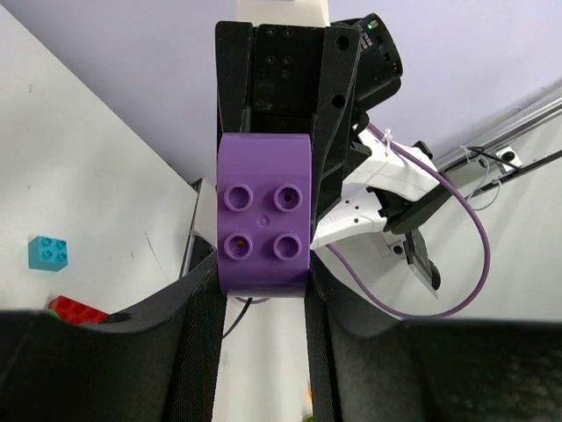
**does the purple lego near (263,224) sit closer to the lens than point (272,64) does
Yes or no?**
Yes.

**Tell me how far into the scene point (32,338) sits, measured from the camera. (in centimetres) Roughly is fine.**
Around 3 centimetres.

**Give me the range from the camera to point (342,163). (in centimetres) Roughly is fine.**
Estimated at 22 centimetres.

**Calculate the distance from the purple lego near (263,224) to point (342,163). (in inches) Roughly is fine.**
Close to 5 inches.

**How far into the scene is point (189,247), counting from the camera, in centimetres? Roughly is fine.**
Maybe 63 centimetres.

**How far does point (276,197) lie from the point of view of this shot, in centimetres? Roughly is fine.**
11 centimetres from the camera.

